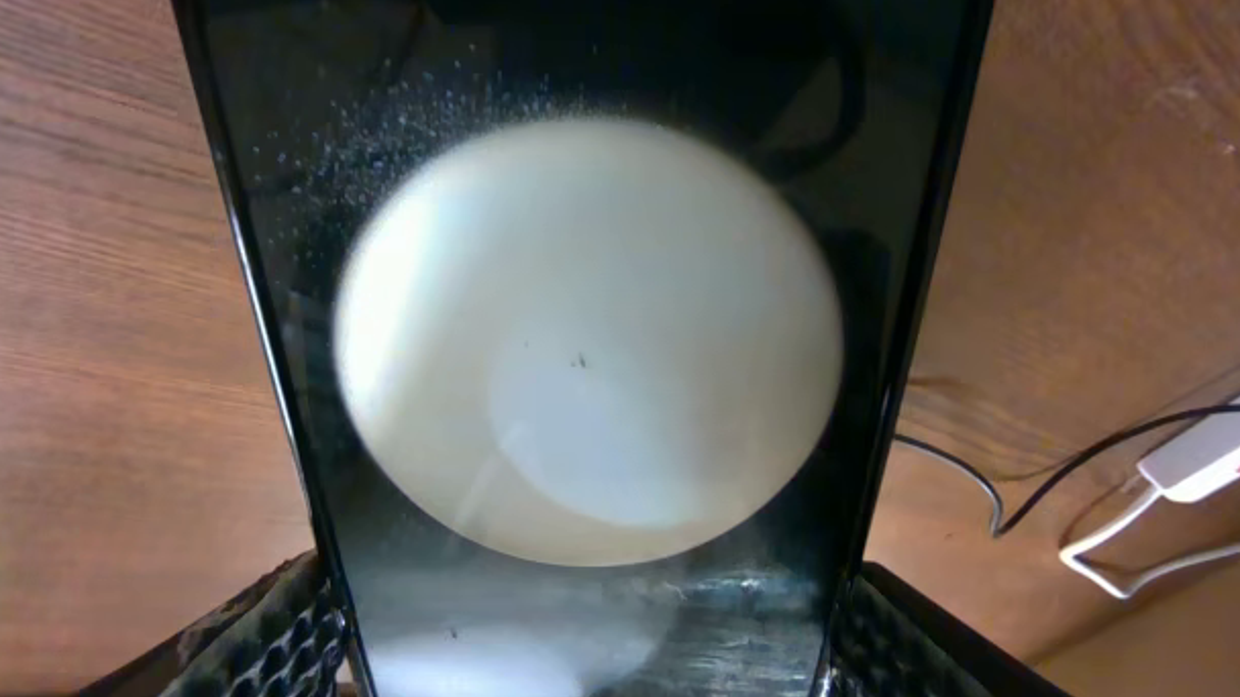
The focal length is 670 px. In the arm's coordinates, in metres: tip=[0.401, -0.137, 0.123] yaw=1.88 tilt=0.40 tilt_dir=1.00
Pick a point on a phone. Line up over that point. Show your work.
Phone: pixel (349, 82)
Going straight down, the gripper lands at: (596, 593)
Gap right in the picture ≈ -0.019 m
Gap up in the picture ≈ 0.067 m
Picture right, in the arm's axes = (cos(yaw), sin(yaw)) = (cos(1.88), sin(1.88)) = (-0.304, 0.953)
Picture up, in the arm's axes = (-sin(yaw), cos(yaw)) = (-0.953, -0.304)
Move = gap right × picture right + gap up × picture up = -0.019 × (-0.304, 0.953) + 0.067 × (-0.953, -0.304) = (-0.058, -0.038) m
New position = tip + move = (0.401, -0.137) + (-0.058, -0.038) = (0.343, -0.175) m
Distance to move = √((-0.058)² + (-0.038)²) = 0.069 m
Lined up to begin with (within 0.02 m)? 0.069 ≥ 0.02, so no
